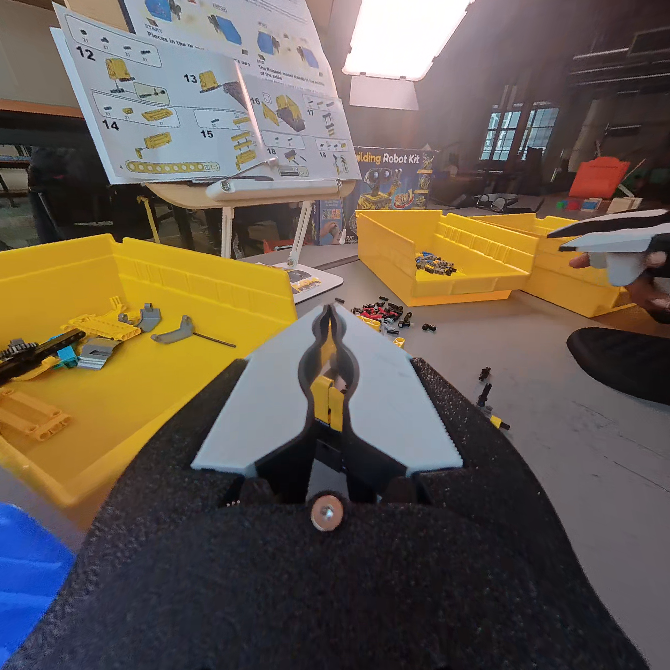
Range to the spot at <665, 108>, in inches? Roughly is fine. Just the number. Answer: 153
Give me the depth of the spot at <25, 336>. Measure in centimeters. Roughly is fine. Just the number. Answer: 31
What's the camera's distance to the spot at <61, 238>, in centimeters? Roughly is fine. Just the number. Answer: 194
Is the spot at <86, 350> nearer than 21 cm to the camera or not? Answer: No
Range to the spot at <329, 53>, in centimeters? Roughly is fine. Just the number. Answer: 60
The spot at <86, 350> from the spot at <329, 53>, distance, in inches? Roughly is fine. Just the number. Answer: 29
